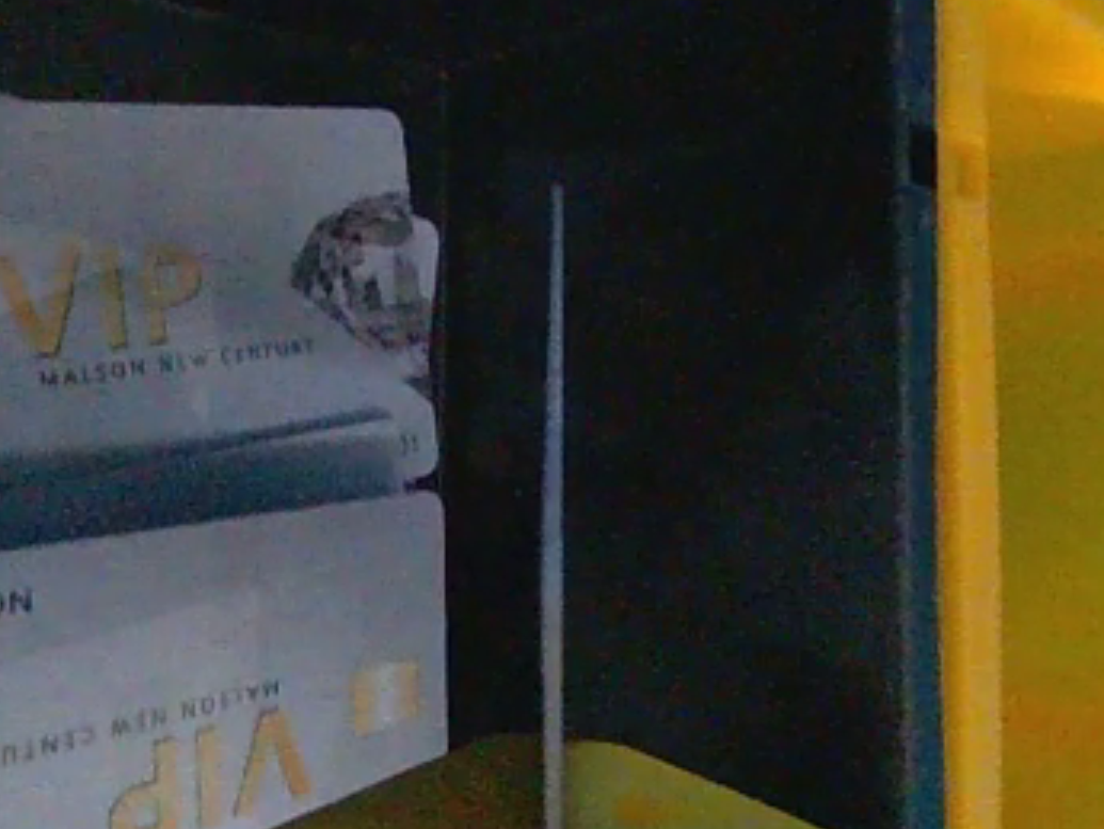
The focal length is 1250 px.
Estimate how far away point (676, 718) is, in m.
0.159
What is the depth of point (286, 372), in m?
0.162
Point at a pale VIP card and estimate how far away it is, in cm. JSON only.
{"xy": [184, 276], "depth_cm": 15.2}
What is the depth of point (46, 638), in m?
0.136
